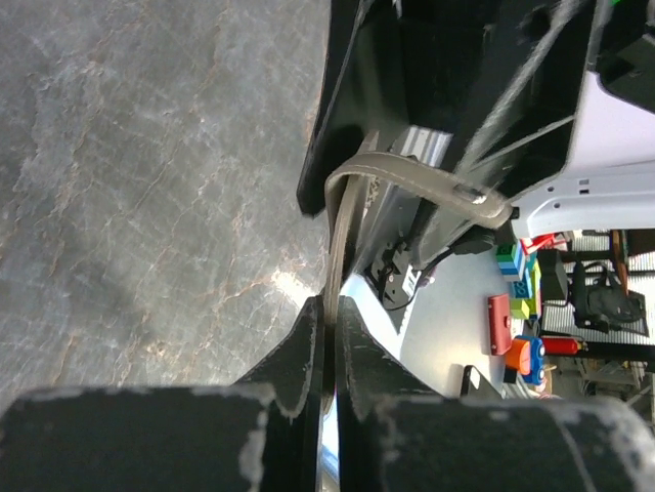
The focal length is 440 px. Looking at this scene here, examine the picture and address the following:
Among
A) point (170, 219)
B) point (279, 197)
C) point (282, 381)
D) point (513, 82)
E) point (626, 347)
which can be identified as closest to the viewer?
point (282, 381)

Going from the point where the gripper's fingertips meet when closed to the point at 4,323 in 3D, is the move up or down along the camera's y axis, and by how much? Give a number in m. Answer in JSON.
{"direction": "down", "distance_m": 0.022}

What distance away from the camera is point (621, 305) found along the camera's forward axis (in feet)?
10.382

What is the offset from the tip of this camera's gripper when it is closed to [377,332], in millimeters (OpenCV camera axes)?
(56, 80, 358)

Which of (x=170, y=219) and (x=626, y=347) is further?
(x=626, y=347)

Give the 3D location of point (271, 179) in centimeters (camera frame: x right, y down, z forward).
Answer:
(-4.9, -5.8, 39.5)

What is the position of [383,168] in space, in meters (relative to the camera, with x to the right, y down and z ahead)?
(0.016, -0.022, 0.123)

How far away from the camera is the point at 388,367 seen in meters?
0.085

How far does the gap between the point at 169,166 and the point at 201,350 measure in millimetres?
134

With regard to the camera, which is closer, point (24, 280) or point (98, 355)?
point (24, 280)

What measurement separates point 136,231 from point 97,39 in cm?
12.3

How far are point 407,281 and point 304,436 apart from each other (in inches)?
20.74

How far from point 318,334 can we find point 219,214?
261 millimetres

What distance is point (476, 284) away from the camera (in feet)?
2.508

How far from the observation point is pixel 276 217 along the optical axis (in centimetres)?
39.8

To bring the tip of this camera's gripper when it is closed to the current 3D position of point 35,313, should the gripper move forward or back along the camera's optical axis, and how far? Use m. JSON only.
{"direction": "forward", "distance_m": 0.096}

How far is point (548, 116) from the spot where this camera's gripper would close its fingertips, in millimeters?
103

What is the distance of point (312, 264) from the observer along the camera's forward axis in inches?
17.00

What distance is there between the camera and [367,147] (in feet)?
0.609

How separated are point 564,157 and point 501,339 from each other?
694 mm

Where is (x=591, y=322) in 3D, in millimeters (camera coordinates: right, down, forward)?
(2004, 580, 3303)

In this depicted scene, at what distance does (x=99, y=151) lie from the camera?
0.279 metres

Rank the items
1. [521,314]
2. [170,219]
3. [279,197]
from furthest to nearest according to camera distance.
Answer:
[521,314], [279,197], [170,219]

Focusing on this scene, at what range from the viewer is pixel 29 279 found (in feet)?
0.800

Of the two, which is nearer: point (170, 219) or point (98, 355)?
point (98, 355)

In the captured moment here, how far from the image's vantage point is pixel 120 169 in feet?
0.944

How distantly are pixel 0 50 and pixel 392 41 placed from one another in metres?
0.211
